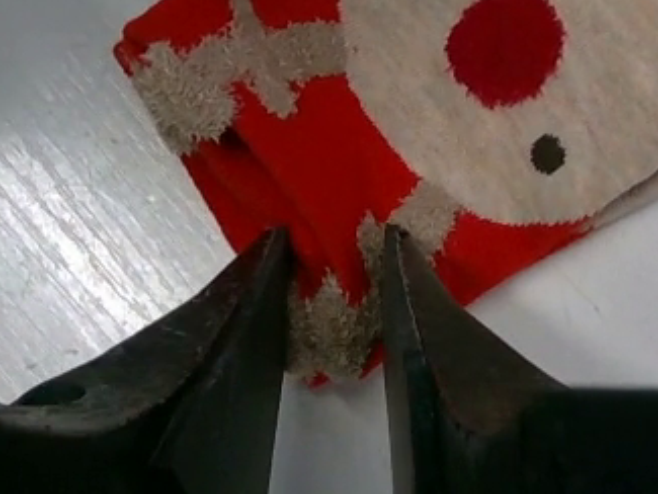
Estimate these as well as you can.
Q1. distance from camera to point x=531, y=41? Answer in millimeters. No need to be exact. Say it as you would aloud.
A1. One hundred forty-nine millimetres

Q2. distance from camera to point x=438, y=270? Answer in millimeters. No need to be exact. Say it as you would aloud.
A2. One hundred forty-eight millimetres

Q3. distance from camera to point x=128, y=39? Answer in millimeters. No need to be exact. Say it as you would aloud.
A3. One hundred forty-one millimetres

Q4. distance from camera to point x=343, y=468? Answer in millimeters. No need to be exact. Say it as you would aloud.
A4. One hundred fifty-five millimetres

